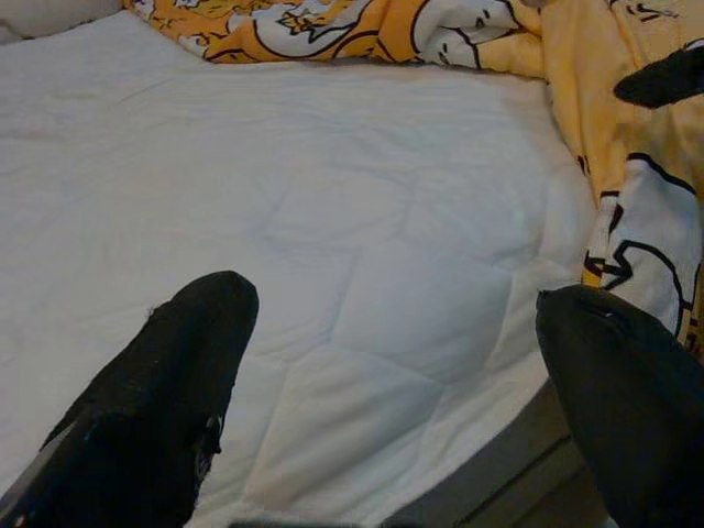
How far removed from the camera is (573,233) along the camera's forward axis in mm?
370

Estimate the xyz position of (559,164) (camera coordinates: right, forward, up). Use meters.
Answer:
(0.189, 0.416, 0.092)

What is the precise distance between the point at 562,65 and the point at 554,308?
435 millimetres

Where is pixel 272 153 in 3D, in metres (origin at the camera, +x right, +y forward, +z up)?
(-0.091, 0.487, 0.119)

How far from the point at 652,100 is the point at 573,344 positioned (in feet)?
1.035

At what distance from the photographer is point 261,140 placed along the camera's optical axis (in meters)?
0.512

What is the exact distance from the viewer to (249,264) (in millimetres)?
369

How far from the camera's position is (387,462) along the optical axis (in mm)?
305

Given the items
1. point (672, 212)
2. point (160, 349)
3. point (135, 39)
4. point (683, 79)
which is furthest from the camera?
point (135, 39)

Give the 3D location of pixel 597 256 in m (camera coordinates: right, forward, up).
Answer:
(0.185, 0.342, 0.005)

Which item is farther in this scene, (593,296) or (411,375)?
(411,375)

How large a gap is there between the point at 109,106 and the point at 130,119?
7.5cm

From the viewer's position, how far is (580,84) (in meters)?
0.412

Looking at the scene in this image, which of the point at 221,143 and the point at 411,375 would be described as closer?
the point at 411,375

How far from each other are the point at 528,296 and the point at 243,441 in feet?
0.764

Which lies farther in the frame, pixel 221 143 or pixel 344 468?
pixel 221 143

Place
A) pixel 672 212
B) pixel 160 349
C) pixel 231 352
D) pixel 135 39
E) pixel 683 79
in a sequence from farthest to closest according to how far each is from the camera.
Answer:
pixel 135 39
pixel 672 212
pixel 683 79
pixel 231 352
pixel 160 349

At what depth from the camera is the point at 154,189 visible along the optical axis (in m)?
0.465

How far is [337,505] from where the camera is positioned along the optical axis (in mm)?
293

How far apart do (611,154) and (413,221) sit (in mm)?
170

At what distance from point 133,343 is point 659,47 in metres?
0.579

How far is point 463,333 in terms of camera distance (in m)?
0.332

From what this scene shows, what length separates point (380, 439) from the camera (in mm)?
304
